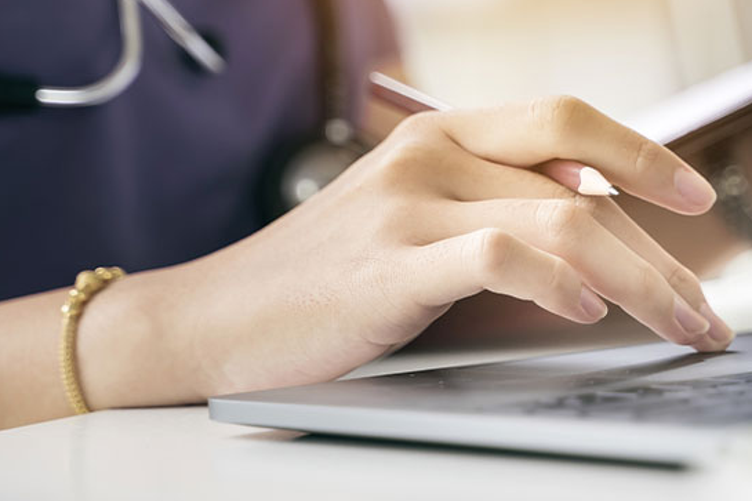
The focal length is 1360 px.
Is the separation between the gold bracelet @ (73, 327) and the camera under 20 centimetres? nope
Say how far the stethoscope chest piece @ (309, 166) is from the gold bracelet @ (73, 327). Best guess: 20.5 centimetres.
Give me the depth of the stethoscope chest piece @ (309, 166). 53.8 centimetres from the camera.
